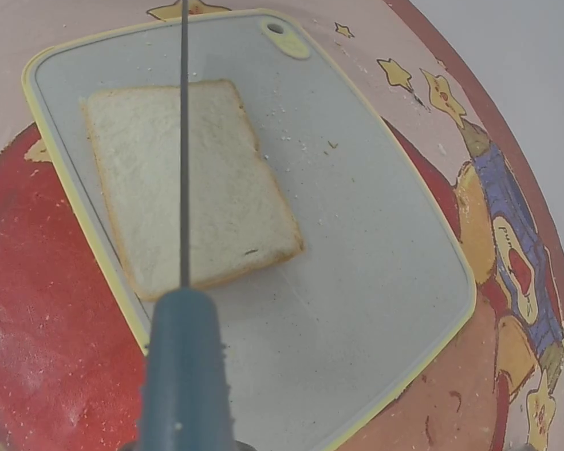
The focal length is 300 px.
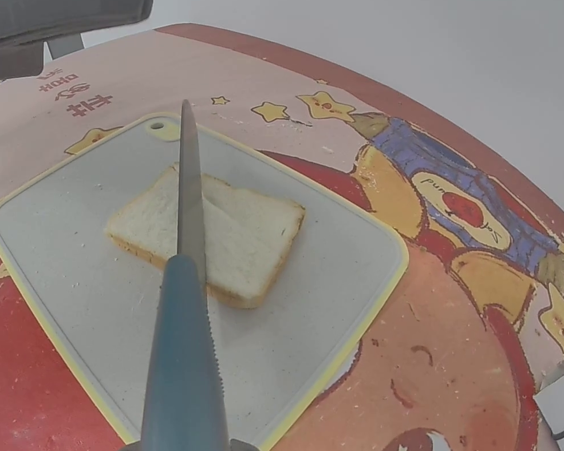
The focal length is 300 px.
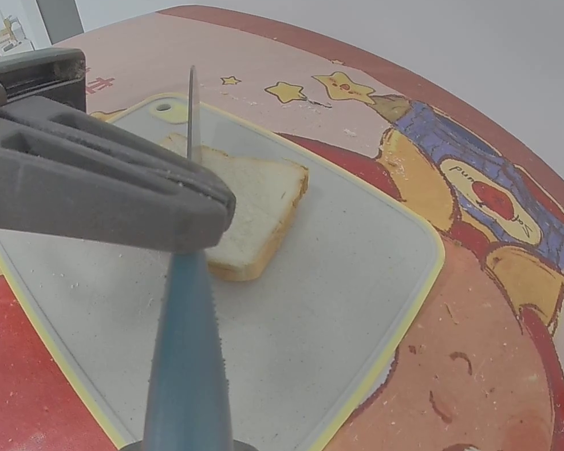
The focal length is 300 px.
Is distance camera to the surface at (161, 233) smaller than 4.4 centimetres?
no
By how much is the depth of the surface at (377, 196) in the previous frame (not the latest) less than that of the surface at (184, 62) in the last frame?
8.6 centimetres
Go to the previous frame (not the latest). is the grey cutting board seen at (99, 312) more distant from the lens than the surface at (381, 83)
no
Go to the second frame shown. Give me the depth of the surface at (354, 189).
23.5 centimetres
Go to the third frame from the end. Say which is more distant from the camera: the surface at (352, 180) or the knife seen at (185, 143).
the surface at (352, 180)
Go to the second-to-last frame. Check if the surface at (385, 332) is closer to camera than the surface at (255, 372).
no
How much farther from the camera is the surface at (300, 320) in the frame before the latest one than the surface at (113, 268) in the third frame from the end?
4.5 centimetres
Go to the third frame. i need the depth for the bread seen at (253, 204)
15.1 centimetres
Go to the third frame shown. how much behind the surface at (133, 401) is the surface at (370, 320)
4.3 centimetres
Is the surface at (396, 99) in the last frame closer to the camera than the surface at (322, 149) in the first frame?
no
